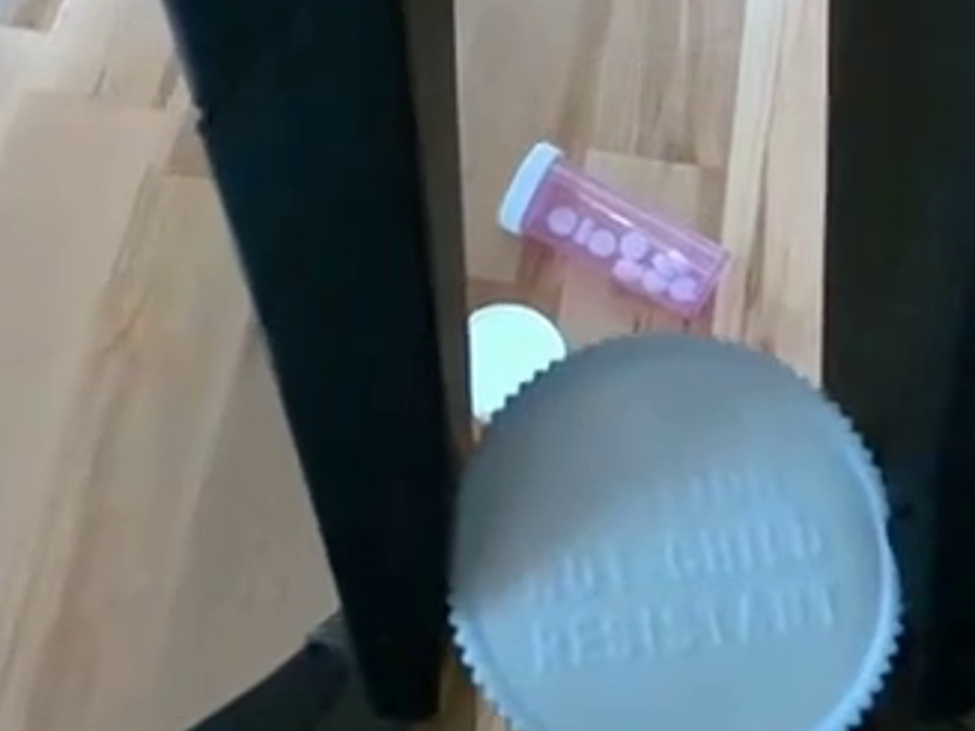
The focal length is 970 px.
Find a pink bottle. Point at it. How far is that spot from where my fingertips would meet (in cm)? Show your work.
Where the fingertips would meet: pixel (597, 571), depth: about 11.0 cm
Pink bottle: pixel (565, 210), depth: about 28.1 cm
Forward = object depth - fingertip depth = 28.1 - 11.0 = 17.1 cm
Right of the fingertips: about 0.6 cm
Down from the fingertips: about -7.5 cm
Total distance = sqrt(forward^2 + right^2 + down^2) = sqrt(17.1^2 + 0.6^2 + (-7.5)^2) = 18.7 cm
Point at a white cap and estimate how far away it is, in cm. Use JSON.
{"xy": [675, 574], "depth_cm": 6.3}
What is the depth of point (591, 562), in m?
0.063
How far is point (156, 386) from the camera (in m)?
0.276
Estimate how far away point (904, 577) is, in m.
0.065
